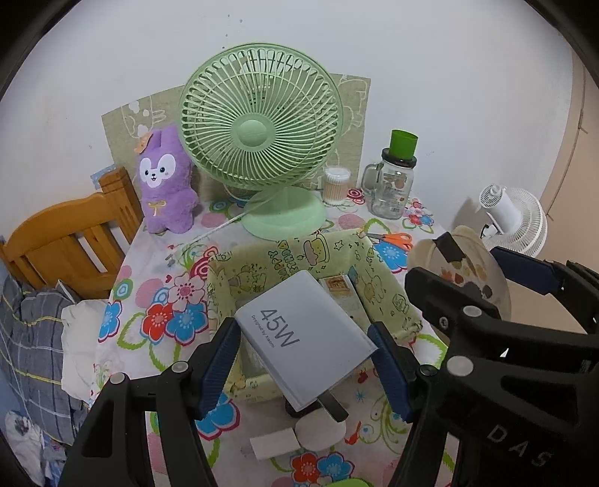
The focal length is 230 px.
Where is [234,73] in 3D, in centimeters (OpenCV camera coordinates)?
(-7.5, -20.6, 18.1)

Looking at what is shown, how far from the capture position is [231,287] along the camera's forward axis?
29.2cm

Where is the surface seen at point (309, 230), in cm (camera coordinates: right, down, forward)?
(1.2, -6.0, 42.9)

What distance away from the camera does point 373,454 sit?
0.184 metres

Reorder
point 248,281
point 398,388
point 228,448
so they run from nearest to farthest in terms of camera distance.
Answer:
point 398,388 → point 228,448 → point 248,281

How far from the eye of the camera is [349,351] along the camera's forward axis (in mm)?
93

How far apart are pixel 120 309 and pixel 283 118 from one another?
15.33 inches

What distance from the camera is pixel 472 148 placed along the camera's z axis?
0.503 m

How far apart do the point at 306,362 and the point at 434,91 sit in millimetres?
629

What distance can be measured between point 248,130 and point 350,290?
0.799ft

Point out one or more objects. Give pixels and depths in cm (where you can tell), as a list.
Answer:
- purple plush [167, 184]: 36.7 cm
- cotton-swab jar [337, 185]: 46.5 cm
- yellow-green fabric bin [389, 296]: 23.9 cm
- small printed box [343, 292]: 30.7 cm
- glass mug [393, 187]
- green desk fan [262, 139]: 23.9 cm

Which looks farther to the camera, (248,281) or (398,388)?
(248,281)

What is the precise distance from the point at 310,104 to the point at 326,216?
272mm

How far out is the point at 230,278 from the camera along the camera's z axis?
0.278 m

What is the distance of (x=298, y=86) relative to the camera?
19.6 centimetres

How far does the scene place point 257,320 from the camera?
0.104 meters

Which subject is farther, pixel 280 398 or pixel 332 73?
pixel 332 73

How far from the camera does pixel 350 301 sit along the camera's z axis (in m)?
0.298
